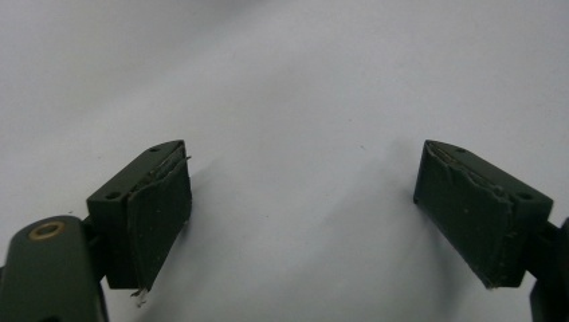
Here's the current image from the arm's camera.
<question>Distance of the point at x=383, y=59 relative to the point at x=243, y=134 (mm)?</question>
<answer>My estimate is 74mm.</answer>
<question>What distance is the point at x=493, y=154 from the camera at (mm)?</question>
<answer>That's 113mm.</answer>
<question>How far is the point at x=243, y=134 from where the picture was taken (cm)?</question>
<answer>I'd say 11.5cm.</answer>
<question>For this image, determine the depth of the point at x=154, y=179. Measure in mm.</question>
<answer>Around 72mm.</answer>
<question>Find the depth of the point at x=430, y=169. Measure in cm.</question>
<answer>It's roughly 8.6cm from the lens.</answer>
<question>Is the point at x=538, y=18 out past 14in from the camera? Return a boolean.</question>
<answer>false</answer>
